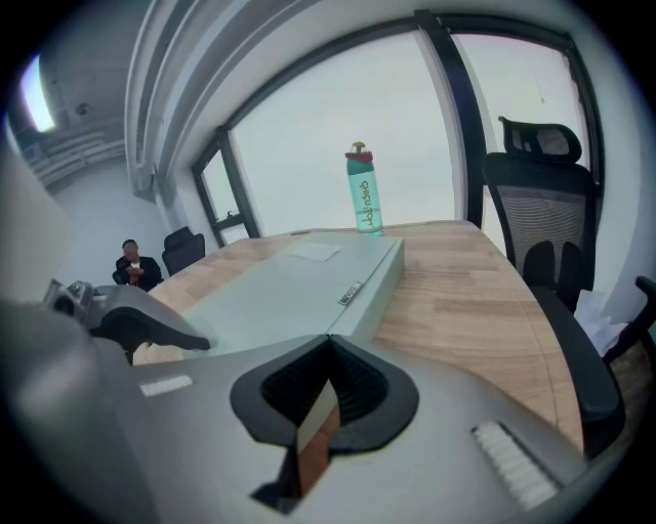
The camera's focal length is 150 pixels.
pixel 366,186-pixel 454,300 closer to camera - pixel 454,300
3D distance between pixel 251,260 and pixel 270,203 - 33.6 in
far object pixel 251,260 vs pixel 242,138 - pixel 242,138
less depth (pixel 280,149 vs pixel 279,226) - pixel 280,149
viewer distance to pixel 270,203 - 47.9 in
pixel 242,138 to pixel 366,186 dist - 53.7 in
straight-line distance pixel 454,300 to pixel 280,149 - 48.8 in
